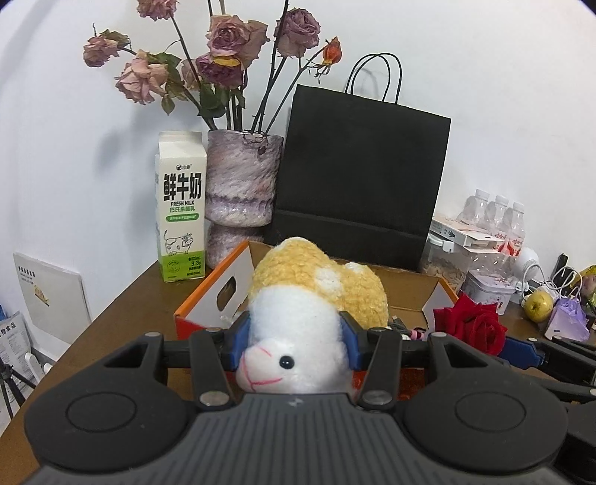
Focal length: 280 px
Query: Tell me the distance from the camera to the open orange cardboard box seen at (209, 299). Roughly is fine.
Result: 296 mm.
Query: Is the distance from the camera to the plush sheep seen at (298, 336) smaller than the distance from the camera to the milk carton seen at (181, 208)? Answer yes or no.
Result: Yes.
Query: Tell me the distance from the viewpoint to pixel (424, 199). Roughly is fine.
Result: 399 mm.
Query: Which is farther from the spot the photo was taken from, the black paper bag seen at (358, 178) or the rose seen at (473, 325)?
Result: The black paper bag.
